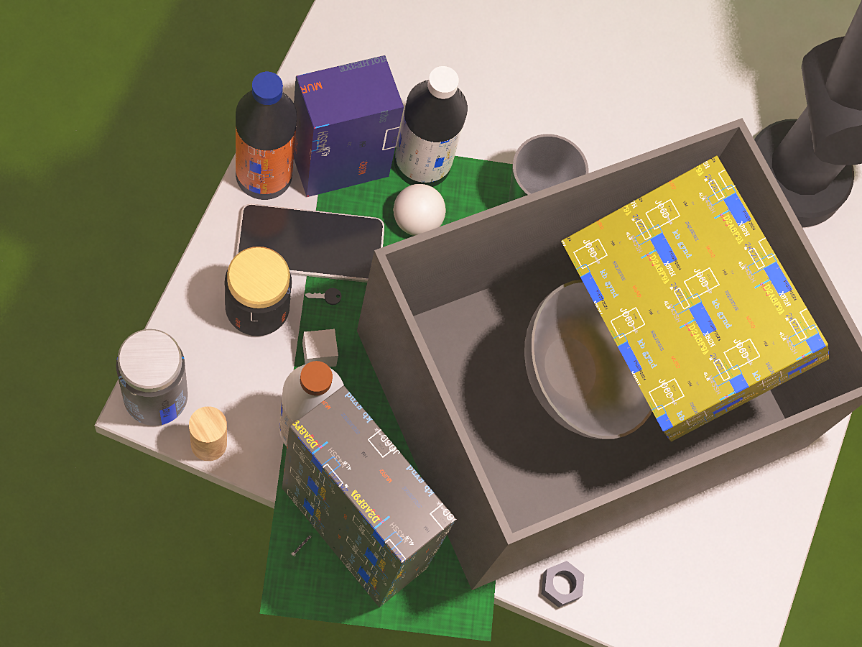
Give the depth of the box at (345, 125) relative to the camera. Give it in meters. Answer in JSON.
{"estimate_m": 1.53}
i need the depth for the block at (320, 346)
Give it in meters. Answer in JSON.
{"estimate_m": 1.57}
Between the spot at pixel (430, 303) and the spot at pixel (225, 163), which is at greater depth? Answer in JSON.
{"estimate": "spot at pixel (225, 163)"}
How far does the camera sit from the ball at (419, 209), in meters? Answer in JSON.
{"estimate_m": 1.62}
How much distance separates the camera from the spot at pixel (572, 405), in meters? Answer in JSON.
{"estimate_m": 1.50}
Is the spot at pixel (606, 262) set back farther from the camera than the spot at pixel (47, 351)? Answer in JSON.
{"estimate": false}
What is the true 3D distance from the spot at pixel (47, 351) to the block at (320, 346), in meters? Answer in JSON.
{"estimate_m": 0.80}
